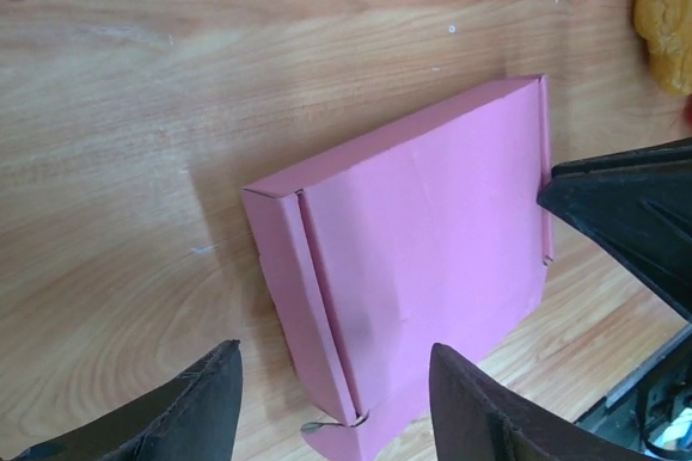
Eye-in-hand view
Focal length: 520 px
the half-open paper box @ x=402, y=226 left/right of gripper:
Right.
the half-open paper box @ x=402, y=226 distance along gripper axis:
37 mm.
